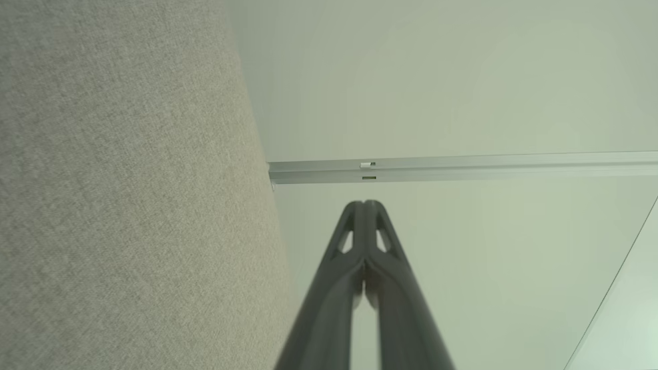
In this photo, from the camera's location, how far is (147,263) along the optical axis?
19.7 cm

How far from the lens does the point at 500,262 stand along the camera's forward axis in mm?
812

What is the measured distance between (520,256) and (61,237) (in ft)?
2.956

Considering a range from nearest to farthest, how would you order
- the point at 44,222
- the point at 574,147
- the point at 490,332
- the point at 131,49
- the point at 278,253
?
1. the point at 44,222
2. the point at 131,49
3. the point at 278,253
4. the point at 574,147
5. the point at 490,332

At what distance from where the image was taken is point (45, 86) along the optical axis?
0.142 meters

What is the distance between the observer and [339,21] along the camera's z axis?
591mm

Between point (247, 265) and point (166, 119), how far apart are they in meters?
0.166

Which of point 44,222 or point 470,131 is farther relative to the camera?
point 470,131

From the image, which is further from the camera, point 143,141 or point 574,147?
point 574,147

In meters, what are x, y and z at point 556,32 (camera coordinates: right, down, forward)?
(0.389, -0.263, 0.530)

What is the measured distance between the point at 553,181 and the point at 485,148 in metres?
0.182

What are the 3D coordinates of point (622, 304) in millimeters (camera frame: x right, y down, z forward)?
(829, 337, 827)

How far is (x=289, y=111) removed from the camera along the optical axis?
27.97 inches

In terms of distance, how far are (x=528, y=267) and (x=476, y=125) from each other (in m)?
0.439

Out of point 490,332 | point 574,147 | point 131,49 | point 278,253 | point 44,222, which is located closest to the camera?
point 44,222

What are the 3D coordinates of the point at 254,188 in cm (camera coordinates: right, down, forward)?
(-7.8, 0.4, 36.1)

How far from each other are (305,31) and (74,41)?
0.511 metres

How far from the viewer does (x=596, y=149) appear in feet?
2.017

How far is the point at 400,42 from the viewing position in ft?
1.918

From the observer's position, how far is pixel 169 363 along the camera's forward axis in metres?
0.210

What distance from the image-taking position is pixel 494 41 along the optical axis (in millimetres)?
555

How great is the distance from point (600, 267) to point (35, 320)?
1.055 meters

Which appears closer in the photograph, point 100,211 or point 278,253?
point 100,211
